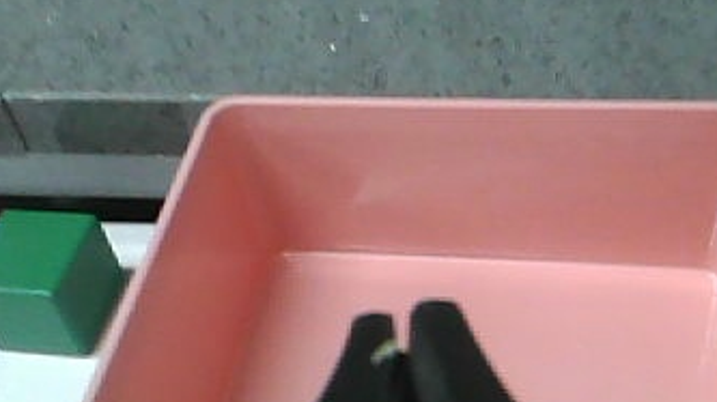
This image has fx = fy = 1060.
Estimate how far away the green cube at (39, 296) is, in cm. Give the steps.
Actual span ~ 6.5 cm
Edge pixels: (36, 350), (46, 211)
Span in pixels = sqrt((46 - 36)**2 + (350 - 211)**2) = 139 px
Distance from the camera = focal length * actual span / span in pixels = 1060 * 6.5 / 139 = 49.6 cm
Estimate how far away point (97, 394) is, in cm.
36.5
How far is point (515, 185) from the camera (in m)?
0.475
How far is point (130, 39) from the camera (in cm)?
52.9
